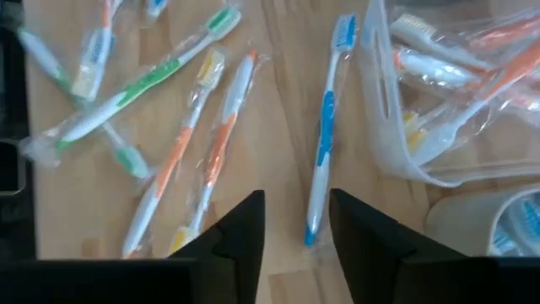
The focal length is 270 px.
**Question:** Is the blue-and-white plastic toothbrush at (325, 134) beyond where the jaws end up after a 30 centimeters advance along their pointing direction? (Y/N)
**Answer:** N

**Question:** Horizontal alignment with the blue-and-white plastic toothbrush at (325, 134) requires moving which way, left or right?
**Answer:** Right

